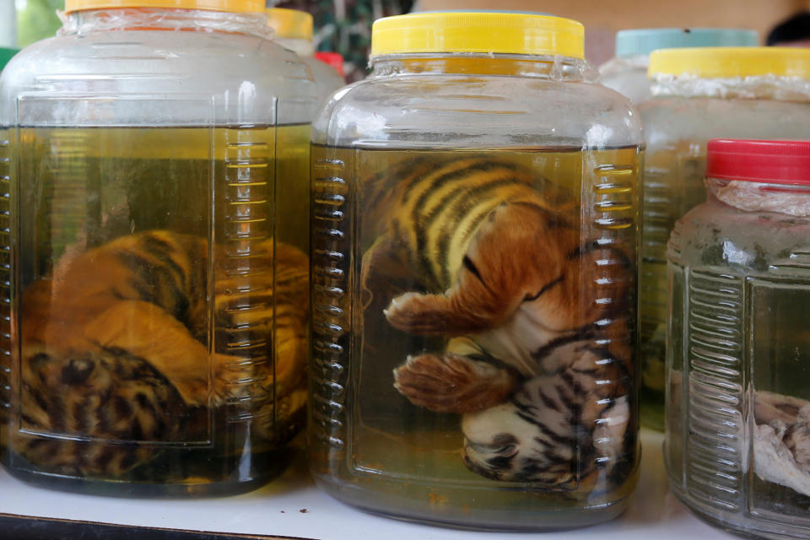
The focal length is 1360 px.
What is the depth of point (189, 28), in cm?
80.7
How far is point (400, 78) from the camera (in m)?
0.787
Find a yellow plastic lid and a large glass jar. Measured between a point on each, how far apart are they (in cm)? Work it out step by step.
Yellow plastic lid: pixel (477, 35), depth ≈ 76.3 cm
Large glass jar: pixel (473, 278), depth ≈ 75.0 cm
Difference in the image plane ≈ 13.7 cm
Depth difference = 76.3 - 75.0 = 1.3 cm
Total distance = sqrt(difference in the image plane^2 + depth difference^2) = sqrt(13.7^2 + 1.3^2) = 13.8 cm
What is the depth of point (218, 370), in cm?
79.7
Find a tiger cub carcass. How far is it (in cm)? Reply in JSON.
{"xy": [510, 319], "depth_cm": 75.2}
